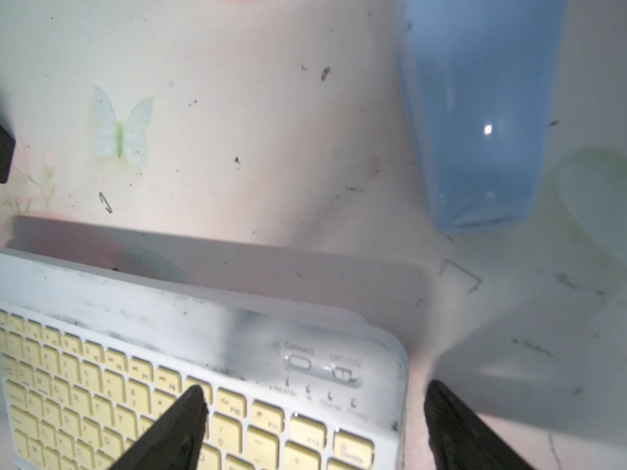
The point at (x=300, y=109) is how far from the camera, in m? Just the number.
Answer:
0.105
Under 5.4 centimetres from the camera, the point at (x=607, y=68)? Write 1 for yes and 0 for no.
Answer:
0
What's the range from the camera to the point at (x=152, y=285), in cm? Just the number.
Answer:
11.4
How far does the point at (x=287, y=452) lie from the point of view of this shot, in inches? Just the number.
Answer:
3.9
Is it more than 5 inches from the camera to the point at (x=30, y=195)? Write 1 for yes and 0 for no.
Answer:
1
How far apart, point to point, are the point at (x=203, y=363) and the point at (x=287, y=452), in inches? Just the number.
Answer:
1.8
